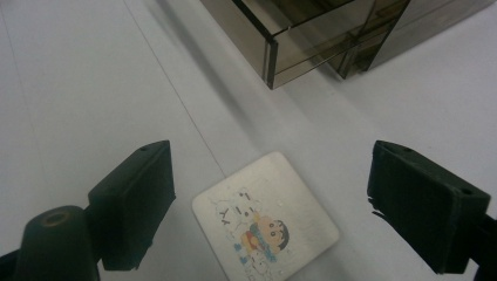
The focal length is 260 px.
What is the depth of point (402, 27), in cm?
14.1
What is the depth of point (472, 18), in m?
0.19
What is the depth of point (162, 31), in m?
0.20
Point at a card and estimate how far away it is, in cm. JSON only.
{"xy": [270, 230], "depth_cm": 12.7}
